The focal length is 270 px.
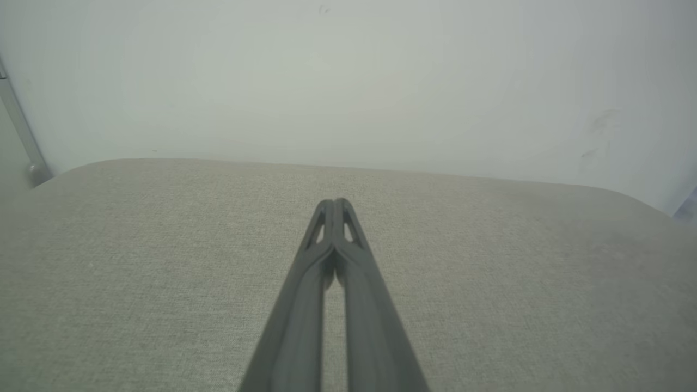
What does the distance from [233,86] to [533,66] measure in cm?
65.8

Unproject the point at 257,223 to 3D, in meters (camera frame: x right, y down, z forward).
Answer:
(-0.103, 0.041, 0.300)

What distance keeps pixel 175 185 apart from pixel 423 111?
51.1cm

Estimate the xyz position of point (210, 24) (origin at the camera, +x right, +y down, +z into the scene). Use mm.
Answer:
(-266, -310, 502)

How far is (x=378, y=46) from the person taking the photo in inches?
21.41

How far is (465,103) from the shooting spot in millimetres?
616

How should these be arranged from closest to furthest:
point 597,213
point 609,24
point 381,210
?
point 381,210, point 597,213, point 609,24

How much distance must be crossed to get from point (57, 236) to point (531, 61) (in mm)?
839

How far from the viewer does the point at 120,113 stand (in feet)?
1.862

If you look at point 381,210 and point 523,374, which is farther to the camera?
point 381,210

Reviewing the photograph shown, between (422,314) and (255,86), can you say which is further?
(255,86)

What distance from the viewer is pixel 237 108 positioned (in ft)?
1.905

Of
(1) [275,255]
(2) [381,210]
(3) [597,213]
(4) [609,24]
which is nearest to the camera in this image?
(1) [275,255]

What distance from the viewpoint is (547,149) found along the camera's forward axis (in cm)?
69.4

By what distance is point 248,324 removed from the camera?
0.659ft

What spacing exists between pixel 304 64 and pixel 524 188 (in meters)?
0.485

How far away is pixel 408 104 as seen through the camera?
606 millimetres

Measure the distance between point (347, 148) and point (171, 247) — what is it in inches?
17.69

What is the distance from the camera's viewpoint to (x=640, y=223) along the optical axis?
1.358ft

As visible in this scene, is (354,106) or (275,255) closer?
(275,255)

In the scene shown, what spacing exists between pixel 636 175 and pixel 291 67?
102.1 centimetres

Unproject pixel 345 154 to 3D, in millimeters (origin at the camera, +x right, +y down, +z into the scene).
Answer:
(-9, -79, 652)

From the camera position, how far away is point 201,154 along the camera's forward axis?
24.68 inches
